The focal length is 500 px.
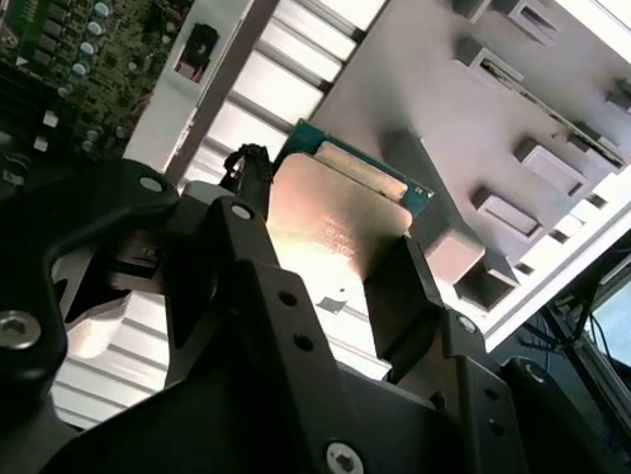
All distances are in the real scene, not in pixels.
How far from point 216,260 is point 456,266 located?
185 mm

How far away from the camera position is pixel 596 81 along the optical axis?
0.356 m

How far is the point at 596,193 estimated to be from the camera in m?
0.410

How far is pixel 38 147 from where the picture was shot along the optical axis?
32.8 centimetres

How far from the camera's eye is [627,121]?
0.371m

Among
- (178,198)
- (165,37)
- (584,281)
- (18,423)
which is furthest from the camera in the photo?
(584,281)

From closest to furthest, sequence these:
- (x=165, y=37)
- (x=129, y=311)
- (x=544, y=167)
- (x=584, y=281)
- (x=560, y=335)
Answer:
(x=165, y=37)
(x=544, y=167)
(x=129, y=311)
(x=560, y=335)
(x=584, y=281)

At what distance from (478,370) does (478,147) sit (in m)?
0.303

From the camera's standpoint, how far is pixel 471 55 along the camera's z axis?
1.066 ft

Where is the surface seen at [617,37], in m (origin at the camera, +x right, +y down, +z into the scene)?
(0.201, -0.133, 0.344)

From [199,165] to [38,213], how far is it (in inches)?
11.95

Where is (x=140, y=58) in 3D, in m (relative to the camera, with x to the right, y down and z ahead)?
(-0.113, -0.114, 0.319)

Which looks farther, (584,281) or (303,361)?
(584,281)

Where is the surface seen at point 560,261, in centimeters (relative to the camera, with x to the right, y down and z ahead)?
(21.4, 2.2, 44.7)

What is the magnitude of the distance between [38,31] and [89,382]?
0.341 m

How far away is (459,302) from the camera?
46.5 centimetres

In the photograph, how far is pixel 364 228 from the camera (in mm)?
153

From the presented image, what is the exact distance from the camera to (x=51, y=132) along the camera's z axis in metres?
0.328

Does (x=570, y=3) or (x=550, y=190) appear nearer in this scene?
(x=570, y=3)

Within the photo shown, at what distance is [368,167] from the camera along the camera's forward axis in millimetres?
144

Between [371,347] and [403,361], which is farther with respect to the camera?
[371,347]

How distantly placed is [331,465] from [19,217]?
63 mm

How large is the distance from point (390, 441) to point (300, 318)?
0.024m
